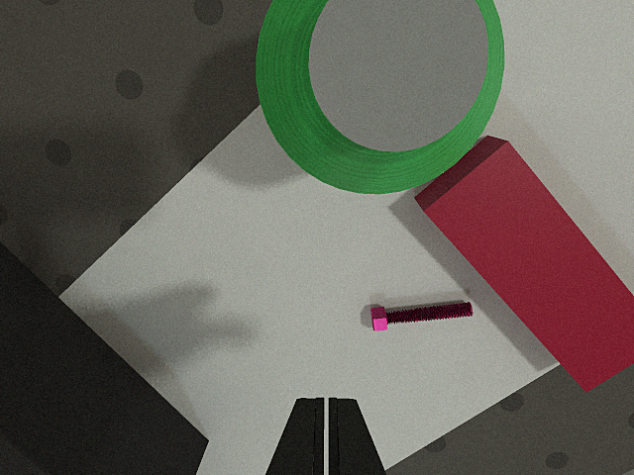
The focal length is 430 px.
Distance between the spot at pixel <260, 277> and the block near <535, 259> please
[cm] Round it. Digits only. 14
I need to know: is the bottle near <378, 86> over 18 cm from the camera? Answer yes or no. no
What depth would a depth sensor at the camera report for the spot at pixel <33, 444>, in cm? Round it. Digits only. 19
